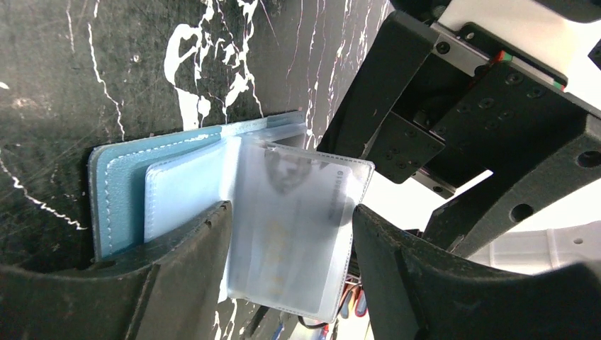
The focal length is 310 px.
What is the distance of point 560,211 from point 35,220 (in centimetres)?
74.8

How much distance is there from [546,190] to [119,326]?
6.27 inches

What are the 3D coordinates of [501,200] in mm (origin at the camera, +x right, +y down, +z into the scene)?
(92, 12, 135)

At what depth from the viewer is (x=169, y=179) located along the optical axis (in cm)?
10.1

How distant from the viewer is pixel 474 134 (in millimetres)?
149

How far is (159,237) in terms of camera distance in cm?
9.8

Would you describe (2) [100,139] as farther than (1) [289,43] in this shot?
No

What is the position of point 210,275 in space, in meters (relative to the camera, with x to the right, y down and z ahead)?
(-0.032, 0.038, 0.115)

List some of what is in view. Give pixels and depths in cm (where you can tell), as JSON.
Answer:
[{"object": "open card holder", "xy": [117, 192], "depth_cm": 8.8}, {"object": "clear sleeve", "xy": [283, 277]}, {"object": "dark marbled table", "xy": [57, 85], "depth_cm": 7.0}, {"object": "credit cards", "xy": [312, 178], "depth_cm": 14.1}]

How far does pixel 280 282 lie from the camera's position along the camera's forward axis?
0.507 feet

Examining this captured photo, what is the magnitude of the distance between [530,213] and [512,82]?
0.058 m

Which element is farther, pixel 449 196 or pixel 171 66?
pixel 449 196

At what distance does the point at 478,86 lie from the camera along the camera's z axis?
0.132 metres

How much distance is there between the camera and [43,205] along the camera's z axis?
7.4 centimetres

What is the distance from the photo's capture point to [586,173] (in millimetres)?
120

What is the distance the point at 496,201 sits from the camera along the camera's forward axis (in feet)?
0.446

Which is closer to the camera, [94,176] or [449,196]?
[94,176]

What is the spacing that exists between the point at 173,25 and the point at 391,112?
4.41 inches
